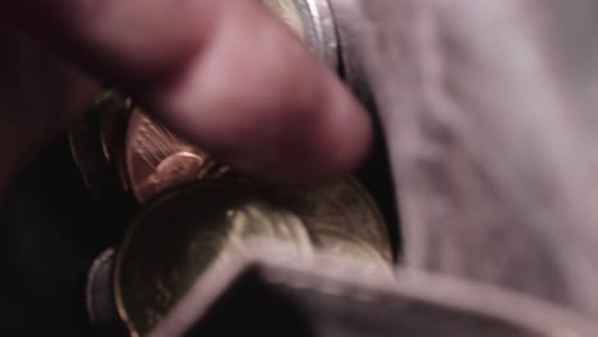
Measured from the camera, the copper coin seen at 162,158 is 18 cm away.
